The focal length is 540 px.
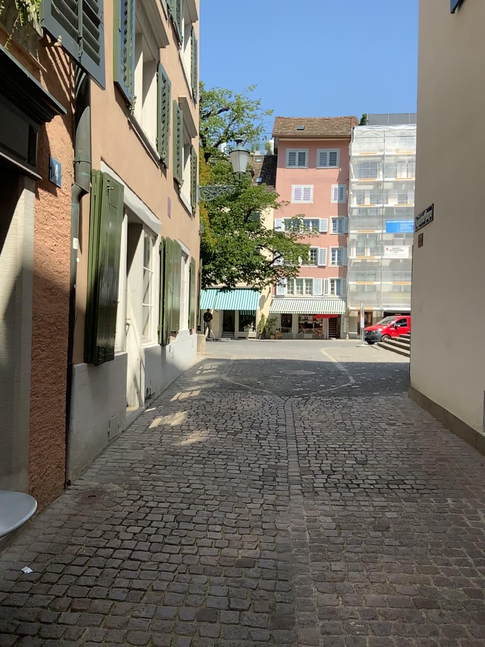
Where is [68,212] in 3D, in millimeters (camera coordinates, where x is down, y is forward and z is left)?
(-747, 3699, 1199)

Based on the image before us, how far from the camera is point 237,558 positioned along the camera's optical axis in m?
2.92

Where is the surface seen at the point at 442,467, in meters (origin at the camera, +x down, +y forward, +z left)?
(1.20, 4.46, -1.64)

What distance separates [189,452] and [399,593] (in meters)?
2.53

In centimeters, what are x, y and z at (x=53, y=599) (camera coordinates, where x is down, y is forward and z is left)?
(127, 247, 87)

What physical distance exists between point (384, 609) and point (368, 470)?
1.97 meters

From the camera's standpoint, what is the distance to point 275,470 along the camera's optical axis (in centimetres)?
437

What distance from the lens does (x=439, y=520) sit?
3.41 meters

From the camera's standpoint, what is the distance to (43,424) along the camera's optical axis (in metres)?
3.46

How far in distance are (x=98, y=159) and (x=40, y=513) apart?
9.40ft

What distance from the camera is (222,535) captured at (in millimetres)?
3180

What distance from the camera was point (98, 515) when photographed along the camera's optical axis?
11.1ft

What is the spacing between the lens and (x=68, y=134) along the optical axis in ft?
12.0

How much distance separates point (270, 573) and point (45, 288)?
2.15 meters

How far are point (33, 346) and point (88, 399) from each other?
134cm

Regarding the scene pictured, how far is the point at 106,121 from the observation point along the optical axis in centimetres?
497

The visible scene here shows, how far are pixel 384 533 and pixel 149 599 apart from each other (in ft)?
4.83

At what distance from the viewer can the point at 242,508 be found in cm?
360
